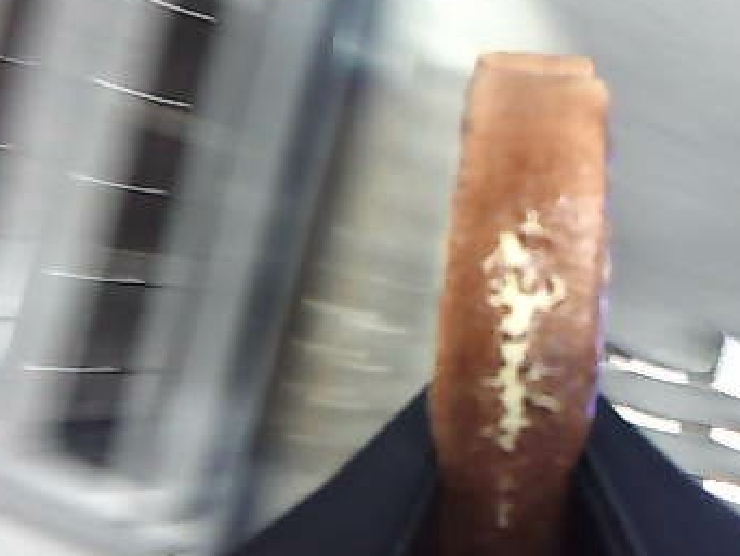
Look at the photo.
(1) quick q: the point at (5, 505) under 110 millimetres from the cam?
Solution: No.
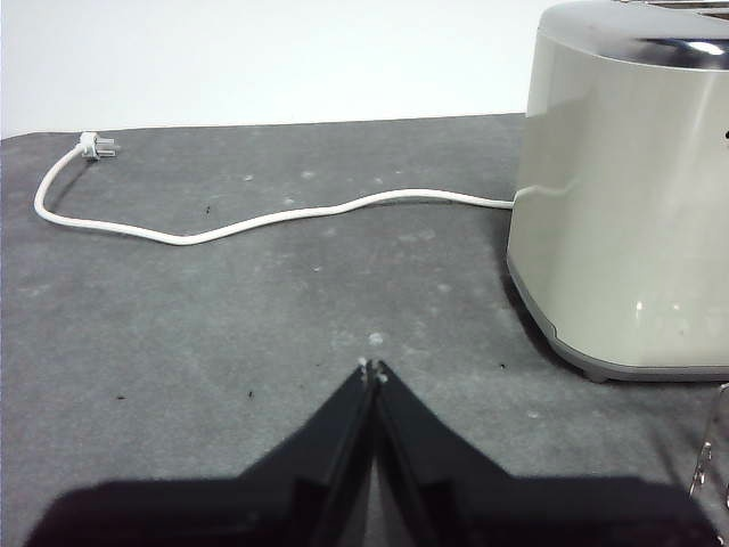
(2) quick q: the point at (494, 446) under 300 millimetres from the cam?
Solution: Yes.
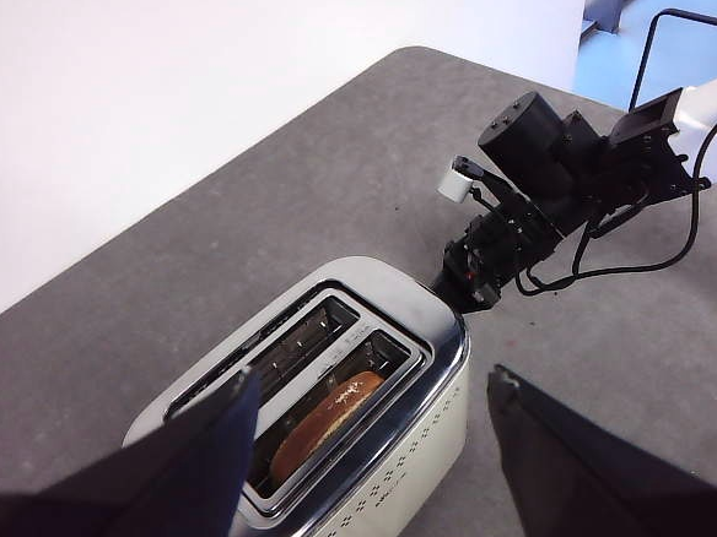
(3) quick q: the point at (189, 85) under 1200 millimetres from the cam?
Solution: Yes.
